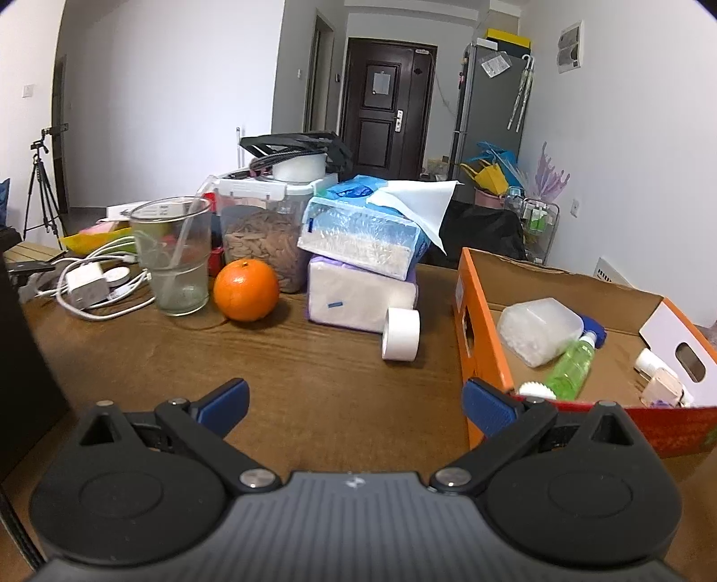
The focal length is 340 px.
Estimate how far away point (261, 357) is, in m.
0.28
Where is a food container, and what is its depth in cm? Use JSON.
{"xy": [260, 211], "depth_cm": 32.5}
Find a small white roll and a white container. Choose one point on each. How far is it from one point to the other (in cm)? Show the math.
Small white roll: at (402, 330), depth ≈ 27.1 cm
White container: at (538, 330), depth ≈ 28.9 cm
Gap in the image plane ≈ 13.9 cm
Depth gap = 28.9 − 27.1 = 1.8 cm
Total distance = √(gap in the image plane² + depth gap²) = √(13.9² + 1.8²) = 14.0 cm
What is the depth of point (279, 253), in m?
0.35
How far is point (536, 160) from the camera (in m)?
2.06
